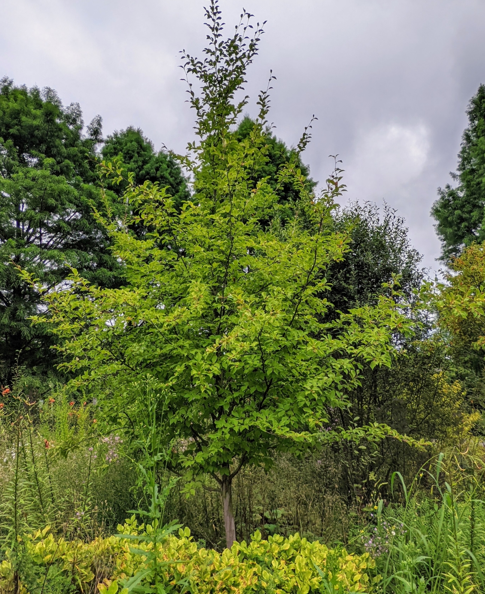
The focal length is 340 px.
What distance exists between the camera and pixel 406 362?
191 inches

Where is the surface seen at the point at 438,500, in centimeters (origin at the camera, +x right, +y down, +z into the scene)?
(192, 198, 339)

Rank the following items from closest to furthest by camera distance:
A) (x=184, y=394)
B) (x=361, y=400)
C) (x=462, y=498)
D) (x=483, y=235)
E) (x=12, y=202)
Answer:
(x=184, y=394) → (x=462, y=498) → (x=361, y=400) → (x=12, y=202) → (x=483, y=235)

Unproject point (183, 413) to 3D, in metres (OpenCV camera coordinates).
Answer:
(-0.44, 0.87, 2.60)

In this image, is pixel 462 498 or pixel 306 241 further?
pixel 462 498

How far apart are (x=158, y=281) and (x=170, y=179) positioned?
11.5 meters

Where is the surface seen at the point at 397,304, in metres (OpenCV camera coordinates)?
(1.17, 0.06, 2.60)

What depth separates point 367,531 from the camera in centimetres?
280

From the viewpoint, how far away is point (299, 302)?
273 centimetres

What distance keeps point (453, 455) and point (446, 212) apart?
1576 cm

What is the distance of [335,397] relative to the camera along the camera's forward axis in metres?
2.81

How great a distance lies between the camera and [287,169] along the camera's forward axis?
295cm

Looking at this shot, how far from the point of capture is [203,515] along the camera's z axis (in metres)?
3.57

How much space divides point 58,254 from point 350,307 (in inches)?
342

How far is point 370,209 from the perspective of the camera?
19.2 ft

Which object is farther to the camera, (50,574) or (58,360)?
(58,360)

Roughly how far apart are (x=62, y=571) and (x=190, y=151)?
3068 mm

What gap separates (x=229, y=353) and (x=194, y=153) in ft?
6.56

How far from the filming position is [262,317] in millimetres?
2098

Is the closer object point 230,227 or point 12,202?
point 230,227

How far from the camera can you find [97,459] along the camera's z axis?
3.37 m

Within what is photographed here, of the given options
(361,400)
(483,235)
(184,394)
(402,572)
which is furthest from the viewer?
(483,235)

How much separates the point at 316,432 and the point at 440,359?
3.17m
